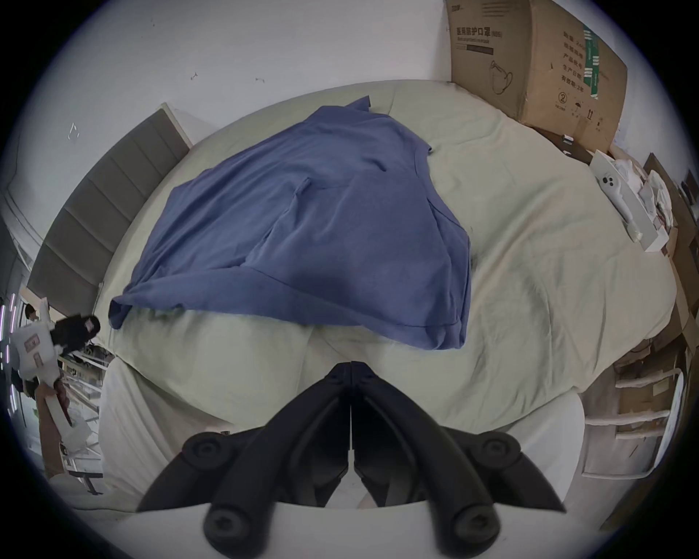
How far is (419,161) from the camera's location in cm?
25.5

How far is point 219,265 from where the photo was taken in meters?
0.24

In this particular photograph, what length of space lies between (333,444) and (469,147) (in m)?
0.42

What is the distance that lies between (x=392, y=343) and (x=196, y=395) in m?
0.22

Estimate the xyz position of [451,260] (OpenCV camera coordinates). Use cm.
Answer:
(9.3, -1.8, 17.4)

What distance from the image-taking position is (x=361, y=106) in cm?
38.1

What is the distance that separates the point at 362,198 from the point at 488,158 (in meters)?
0.24

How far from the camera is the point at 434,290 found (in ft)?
0.53

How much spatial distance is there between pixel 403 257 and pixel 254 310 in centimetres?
15.1

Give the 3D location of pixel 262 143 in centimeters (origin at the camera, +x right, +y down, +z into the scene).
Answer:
(-21.0, -33.1, 40.2)

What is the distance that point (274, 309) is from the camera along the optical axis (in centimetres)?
18.3

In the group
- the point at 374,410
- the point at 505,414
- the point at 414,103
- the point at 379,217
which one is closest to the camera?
the point at 374,410

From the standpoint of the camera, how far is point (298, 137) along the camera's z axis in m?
0.37

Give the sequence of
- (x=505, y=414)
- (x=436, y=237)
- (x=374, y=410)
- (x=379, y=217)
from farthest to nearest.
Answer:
(x=379, y=217) → (x=436, y=237) → (x=505, y=414) → (x=374, y=410)

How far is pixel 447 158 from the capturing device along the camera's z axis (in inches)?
10.32

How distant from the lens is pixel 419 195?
21.5cm

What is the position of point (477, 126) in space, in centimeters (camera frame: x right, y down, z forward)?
(28.4, -34.0, 31.5)

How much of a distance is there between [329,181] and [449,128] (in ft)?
0.97

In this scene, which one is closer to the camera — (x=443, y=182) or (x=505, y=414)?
(x=505, y=414)

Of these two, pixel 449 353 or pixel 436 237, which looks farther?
pixel 436 237

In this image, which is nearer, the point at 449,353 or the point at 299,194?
the point at 449,353

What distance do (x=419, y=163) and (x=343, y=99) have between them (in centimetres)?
53.2

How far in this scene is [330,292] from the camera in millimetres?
176
